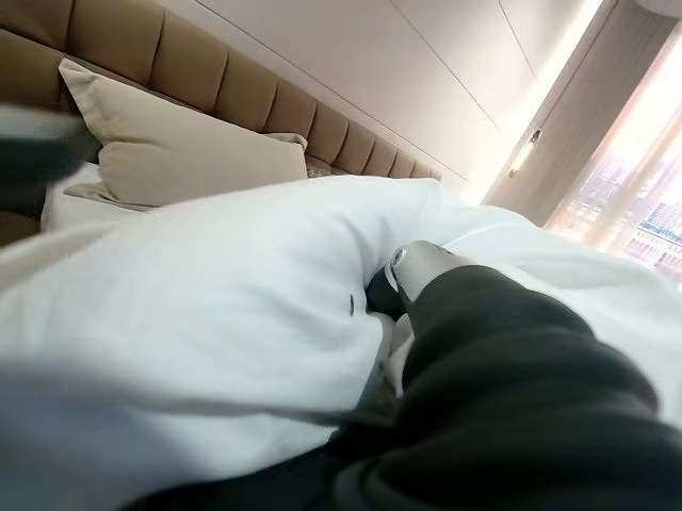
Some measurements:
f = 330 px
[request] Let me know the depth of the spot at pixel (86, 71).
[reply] 81.6 cm or so.
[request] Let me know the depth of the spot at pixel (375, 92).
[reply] 157.5 cm or so.
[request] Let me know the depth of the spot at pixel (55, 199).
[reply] 64.4 cm or so.
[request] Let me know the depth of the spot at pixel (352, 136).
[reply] 143.0 cm or so.
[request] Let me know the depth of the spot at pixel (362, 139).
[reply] 147.2 cm or so.
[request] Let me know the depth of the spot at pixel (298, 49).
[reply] 126.9 cm or so.
